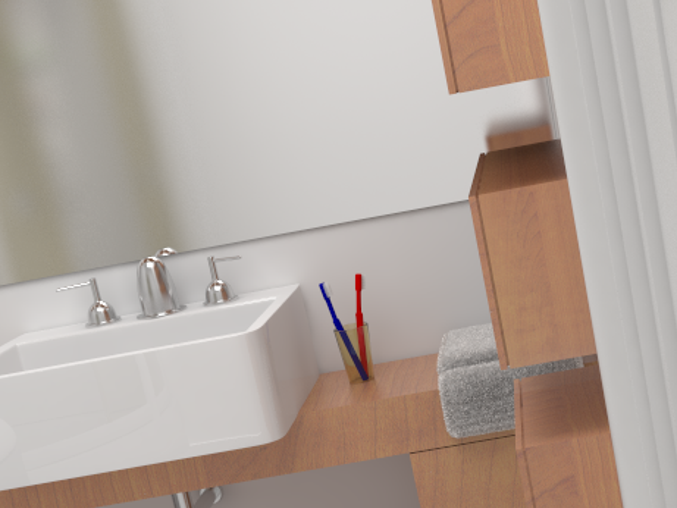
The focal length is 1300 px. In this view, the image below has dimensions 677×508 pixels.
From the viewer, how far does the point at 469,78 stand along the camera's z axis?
1.74m

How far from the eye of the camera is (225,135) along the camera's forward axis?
9.75 ft

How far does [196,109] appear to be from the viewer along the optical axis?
297 centimetres

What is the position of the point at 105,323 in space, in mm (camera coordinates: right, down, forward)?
(-513, 158, 2966)

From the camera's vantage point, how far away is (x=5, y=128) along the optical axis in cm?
303

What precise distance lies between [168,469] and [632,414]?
1940mm

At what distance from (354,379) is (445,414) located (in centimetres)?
30

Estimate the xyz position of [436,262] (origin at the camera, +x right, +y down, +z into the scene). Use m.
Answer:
(0.22, 0.02, 2.96)

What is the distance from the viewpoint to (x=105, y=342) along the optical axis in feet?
9.64

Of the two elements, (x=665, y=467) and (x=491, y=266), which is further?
(x=491, y=266)

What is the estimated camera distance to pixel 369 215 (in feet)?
9.69

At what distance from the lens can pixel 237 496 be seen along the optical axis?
10.2 ft

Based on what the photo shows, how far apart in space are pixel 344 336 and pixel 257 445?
306mm

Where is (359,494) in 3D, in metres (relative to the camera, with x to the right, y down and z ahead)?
(0.05, 0.57, 3.06)

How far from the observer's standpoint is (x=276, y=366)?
2.58 metres

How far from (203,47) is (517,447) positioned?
145 centimetres

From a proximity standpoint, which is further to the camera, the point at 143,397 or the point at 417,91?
the point at 417,91

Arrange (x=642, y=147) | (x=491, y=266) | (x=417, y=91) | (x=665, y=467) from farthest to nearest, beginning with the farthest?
(x=417, y=91), (x=491, y=266), (x=665, y=467), (x=642, y=147)

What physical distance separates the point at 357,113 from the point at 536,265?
123 centimetres

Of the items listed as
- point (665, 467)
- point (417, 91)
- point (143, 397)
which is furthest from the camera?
point (417, 91)

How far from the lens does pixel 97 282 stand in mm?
3064

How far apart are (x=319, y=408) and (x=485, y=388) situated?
1.15 ft

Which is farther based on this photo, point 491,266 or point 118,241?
point 118,241
